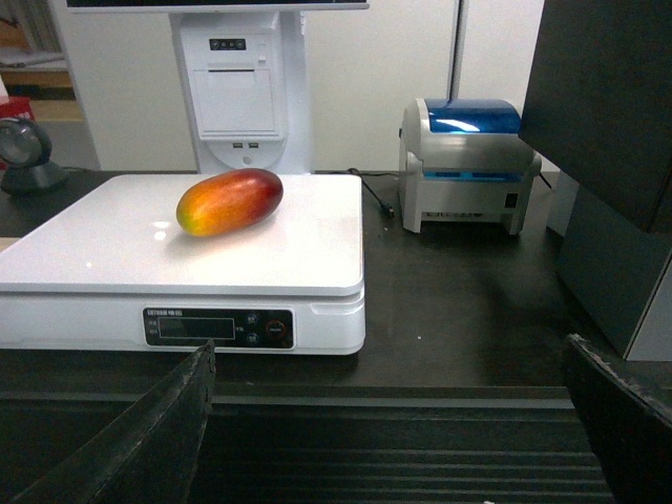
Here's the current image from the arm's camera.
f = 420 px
Q: Guess the length of the mango.
a: 11.3 cm
b: 6.2 cm
c: 20.6 cm
d: 3.4 cm
A: a: 11.3 cm
Q: check: width of the mango < 2.3 cm?
a: Yes
b: No
A: b: No
Q: Could you tell me how far apart the mango located at (x=234, y=200) and the scale located at (x=127, y=303) really are?
a: 13.6 cm
b: 25.7 cm
A: a: 13.6 cm
